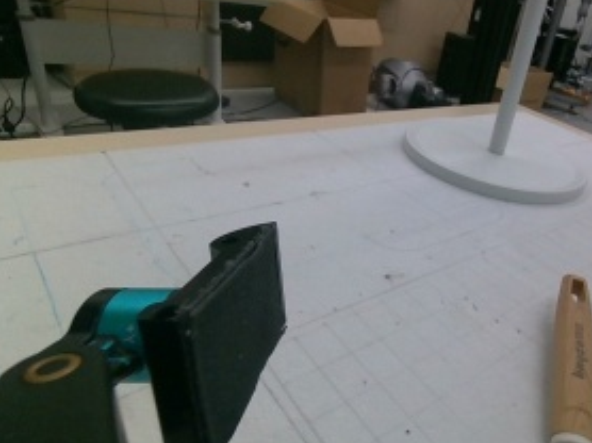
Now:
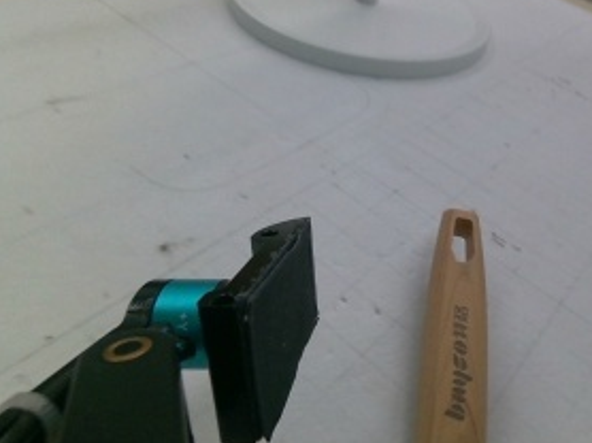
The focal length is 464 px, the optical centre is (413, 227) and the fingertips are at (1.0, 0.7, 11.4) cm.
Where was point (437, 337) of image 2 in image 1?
[564, 338]
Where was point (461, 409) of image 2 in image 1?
[582, 375]
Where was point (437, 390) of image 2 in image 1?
[566, 363]
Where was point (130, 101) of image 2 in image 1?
[356, 197]
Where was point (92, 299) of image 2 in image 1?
[353, 295]
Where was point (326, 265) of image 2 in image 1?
[484, 301]
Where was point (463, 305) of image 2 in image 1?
[580, 323]
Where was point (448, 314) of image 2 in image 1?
[571, 326]
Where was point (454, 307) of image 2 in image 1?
[575, 323]
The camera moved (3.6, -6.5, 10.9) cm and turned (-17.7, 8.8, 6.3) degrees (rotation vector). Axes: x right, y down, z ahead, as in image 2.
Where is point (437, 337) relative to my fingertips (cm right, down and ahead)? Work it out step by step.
In image 1: (564, 338)
Lens distortion: small
Without the rotation = (564, 338) rotated by (17.7, -8.8, -6.3) degrees = (489, 179)
Disparity in y = 179 − 337 = -158 px
Pixels from centre = 179 − 227 = -48 px
Depth = (focal length × move down − pixels from centre × move ahead) ÷ disparity = (464 × (-6.5) − (-48) × 10.9) ÷ (-158) = (-3016 − (-523.2)) ÷ (-158) = -2492.8 ÷ (-158) = 15.8 cm
Right of the camera = (x − centre x) × depth ÷ focal length = (437 − 413) × 15.8 ÷ 464 = 0.8 cm
Down from the camera = (y − centre y) × depth ÷ focal length = (337 − 227) × 15.8 ÷ 464 = 3.7 cm
Offset = (right, down, depth) − fingertips = (0.8, 3.7, 15.8) − (1.0, 0.7, 11.4) = (-0.2, 3.0, 4.4) cm
Is that point where the fingertips would close? no
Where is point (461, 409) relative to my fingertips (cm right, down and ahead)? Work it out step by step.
In image 1: (582, 375)
Lens distortion: small
Without the rotation = (582, 375) rotated by (17.7, -8.8, -6.3) degrees = (506, 210)
Disparity in y = 210 − 409 = -199 px
Pixels from centre = 210 − 227 = -17 px
Depth = (focal length × move down − pixels from centre × move ahead) ÷ disparity = (464 × (-6.5) − (-17) × 10.9) ÷ (-199) = (-3016 − (-185.3)) ÷ (-199) = -2830.7 ÷ (-199) = 14.2 cm
Right of the camera = (x − centre x) × depth ÷ focal length = (461 − 413) × 14.2 ÷ 464 = 1.5 cm
Down from the camera = (y − centre y) × depth ÷ focal length = (409 − 227) × 14.2 ÷ 464 = 5.6 cm
Offset = (right, down, depth) − fingertips = (1.5, 5.6, 14.2) − (1.0, 0.7, 11.4) = (0.5, 4.9, 2.8) cm
Is that point where the fingertips would close? no
